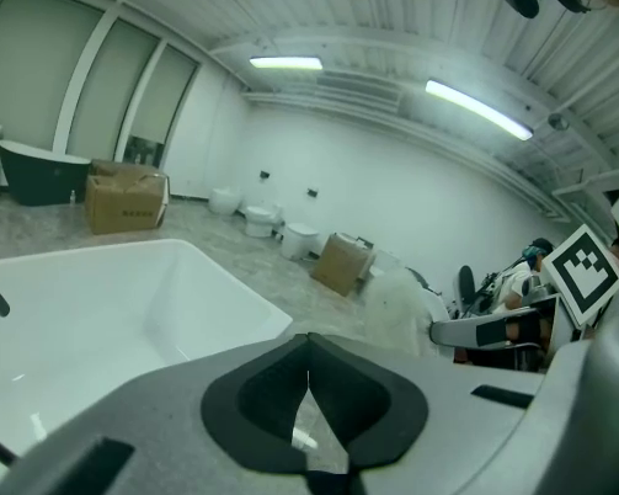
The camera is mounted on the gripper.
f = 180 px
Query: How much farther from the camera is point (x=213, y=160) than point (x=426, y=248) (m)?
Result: Approximately 0.75 meters
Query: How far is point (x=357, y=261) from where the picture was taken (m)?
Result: Approximately 2.33 meters
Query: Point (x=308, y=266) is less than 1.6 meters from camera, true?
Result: Nope
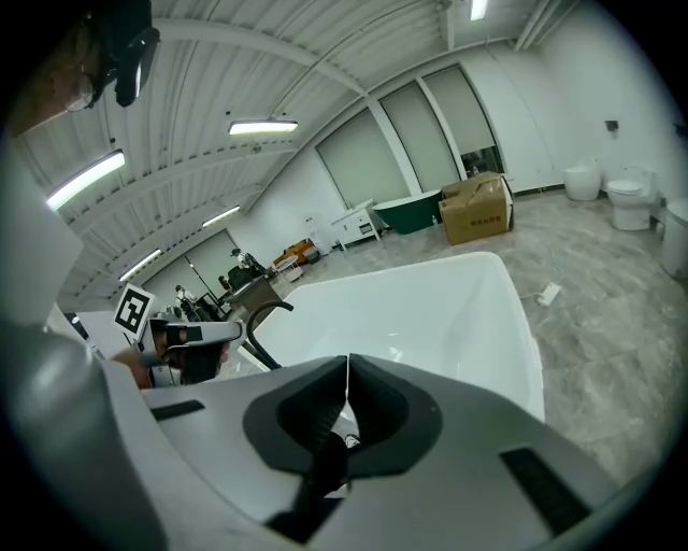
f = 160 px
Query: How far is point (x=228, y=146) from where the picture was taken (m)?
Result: Approximately 2.02 meters
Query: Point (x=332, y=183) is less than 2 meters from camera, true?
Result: Nope
